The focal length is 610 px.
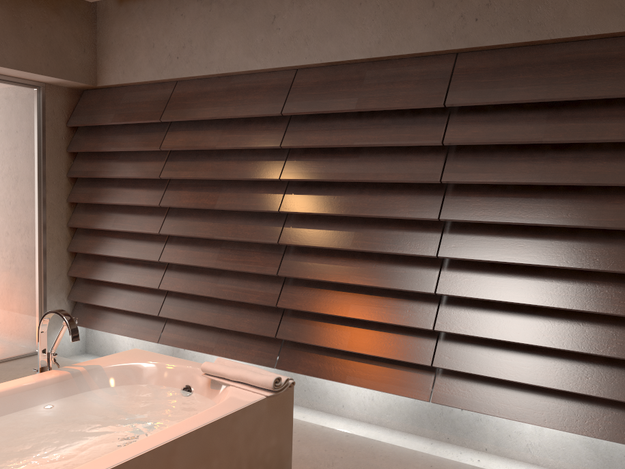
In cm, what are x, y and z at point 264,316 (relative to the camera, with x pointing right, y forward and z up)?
(-30, 373, -51)

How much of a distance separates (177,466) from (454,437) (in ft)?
6.17

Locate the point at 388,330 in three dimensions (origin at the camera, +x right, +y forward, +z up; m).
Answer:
(0.42, 3.32, -0.53)

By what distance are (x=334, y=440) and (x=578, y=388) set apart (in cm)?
120

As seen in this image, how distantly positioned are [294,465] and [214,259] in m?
1.53

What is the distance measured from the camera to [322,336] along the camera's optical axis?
3.49 meters

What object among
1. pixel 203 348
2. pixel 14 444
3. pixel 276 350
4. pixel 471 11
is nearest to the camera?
pixel 14 444

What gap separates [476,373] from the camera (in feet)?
9.84

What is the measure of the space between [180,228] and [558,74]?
8.02 ft

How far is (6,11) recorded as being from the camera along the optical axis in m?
3.86

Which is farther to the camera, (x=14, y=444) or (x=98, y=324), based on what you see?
(x=98, y=324)

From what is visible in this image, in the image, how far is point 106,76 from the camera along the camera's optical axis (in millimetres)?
4420

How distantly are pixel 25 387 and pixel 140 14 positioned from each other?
2.86 metres

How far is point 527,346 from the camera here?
295 cm

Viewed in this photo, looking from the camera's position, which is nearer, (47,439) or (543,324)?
(47,439)

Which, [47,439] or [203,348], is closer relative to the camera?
[47,439]

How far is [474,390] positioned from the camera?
10.0 feet

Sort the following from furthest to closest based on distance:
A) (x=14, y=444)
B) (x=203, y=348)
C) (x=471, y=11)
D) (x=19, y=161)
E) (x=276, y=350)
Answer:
1. (x=19, y=161)
2. (x=203, y=348)
3. (x=276, y=350)
4. (x=471, y=11)
5. (x=14, y=444)

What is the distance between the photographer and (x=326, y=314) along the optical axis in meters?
3.45

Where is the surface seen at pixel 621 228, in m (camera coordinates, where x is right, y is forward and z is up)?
(1.34, 2.65, 0.02)

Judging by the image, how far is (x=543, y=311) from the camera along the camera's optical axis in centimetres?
291

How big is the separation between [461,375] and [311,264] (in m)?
1.04

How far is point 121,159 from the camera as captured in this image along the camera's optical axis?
4.36m
